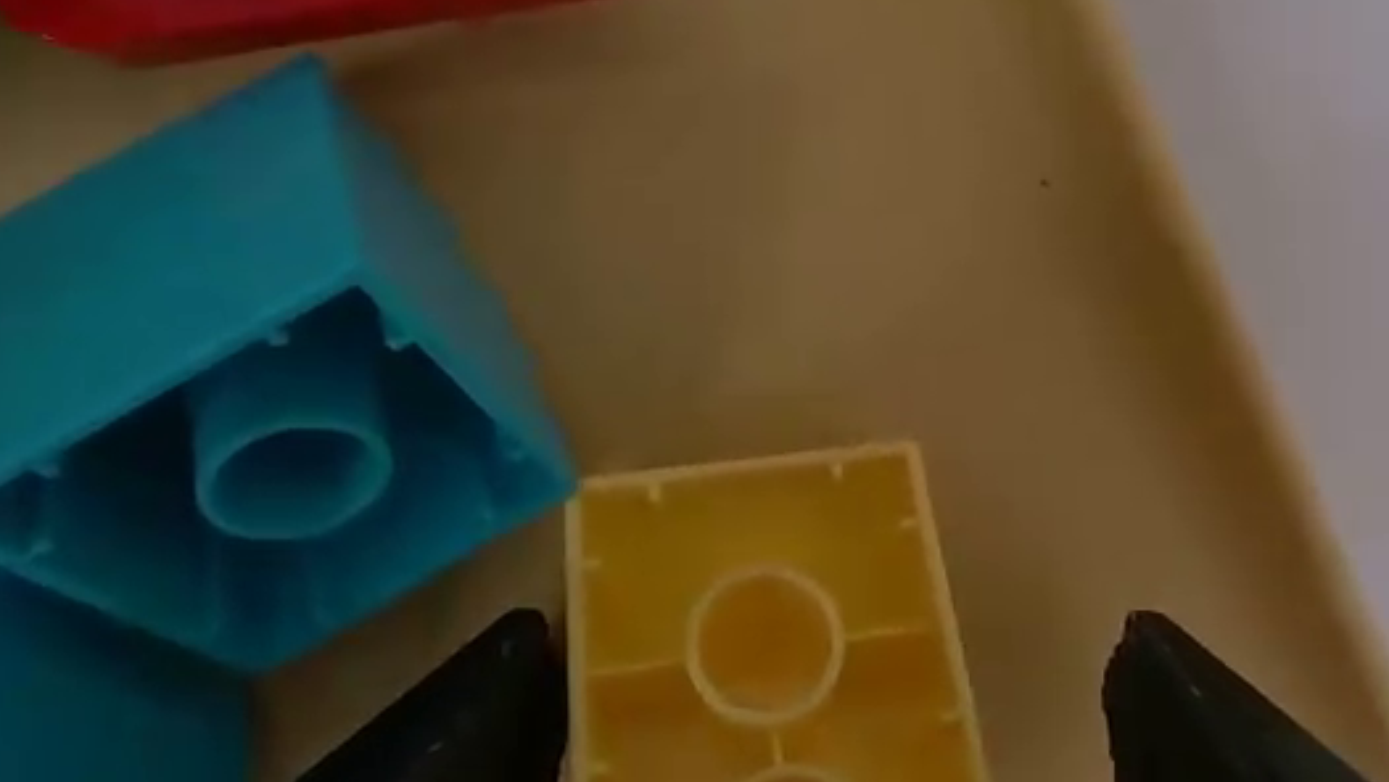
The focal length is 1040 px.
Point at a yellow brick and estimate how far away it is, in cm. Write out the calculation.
Position in the image: (769, 635)
Opposite edges: (573, 692), (964, 680)
Size in pixels = sqrt((964 - 573)**2 + (692 - 680)**2) = 391 px
Physical size ~ 3.2 cm
Distance = focal length * physical size / size in pixels = 1040 * 3.2 / 391 = 8.5 cm
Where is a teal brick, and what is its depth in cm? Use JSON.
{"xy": [186, 270], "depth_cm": 7.2}
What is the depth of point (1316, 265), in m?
0.112
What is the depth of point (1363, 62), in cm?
11.2
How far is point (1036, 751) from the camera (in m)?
0.106
